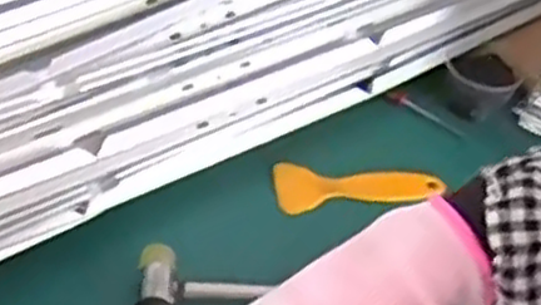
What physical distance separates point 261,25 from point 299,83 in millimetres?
64

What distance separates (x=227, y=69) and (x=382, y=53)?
138mm

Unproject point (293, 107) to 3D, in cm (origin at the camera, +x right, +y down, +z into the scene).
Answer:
(1.7, -3.4, 66.2)

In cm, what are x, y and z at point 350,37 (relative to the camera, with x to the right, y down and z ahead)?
(6.5, -9.5, 71.6)

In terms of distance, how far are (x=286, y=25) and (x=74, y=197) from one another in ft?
0.75

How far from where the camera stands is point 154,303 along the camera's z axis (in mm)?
562

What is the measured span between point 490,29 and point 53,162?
1.259 ft

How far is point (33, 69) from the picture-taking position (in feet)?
1.93

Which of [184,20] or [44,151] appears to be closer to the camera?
[44,151]

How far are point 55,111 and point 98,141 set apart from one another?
0.04 meters

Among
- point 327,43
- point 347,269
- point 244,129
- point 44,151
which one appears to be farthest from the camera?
point 327,43

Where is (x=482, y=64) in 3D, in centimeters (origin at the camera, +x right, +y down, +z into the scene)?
(18.6, -7.7, 76.7)

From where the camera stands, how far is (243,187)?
2.205 ft

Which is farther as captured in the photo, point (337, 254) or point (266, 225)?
point (266, 225)

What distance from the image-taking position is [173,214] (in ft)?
2.12

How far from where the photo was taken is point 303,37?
696 millimetres

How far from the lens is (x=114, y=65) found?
2.027 ft

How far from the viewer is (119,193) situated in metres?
0.59

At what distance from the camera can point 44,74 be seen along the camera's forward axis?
59.0 centimetres

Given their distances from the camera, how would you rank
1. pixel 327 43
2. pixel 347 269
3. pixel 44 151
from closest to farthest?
pixel 347 269 < pixel 44 151 < pixel 327 43

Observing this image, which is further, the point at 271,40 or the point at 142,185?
the point at 271,40

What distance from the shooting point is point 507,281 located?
33.1cm

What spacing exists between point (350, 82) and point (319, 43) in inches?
1.61
